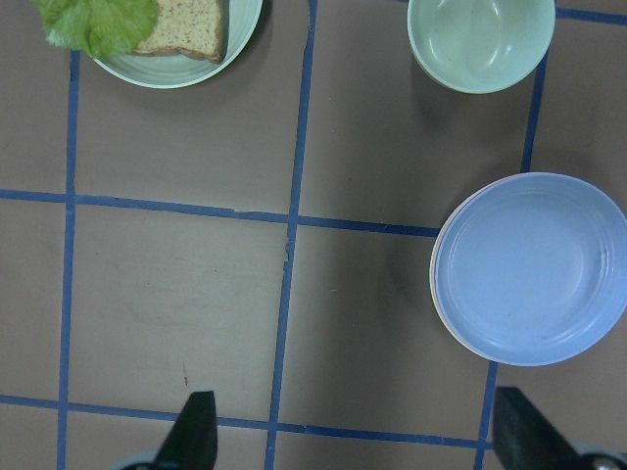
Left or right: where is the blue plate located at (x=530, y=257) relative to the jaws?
right
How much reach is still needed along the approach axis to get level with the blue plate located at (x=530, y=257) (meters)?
0.336 m
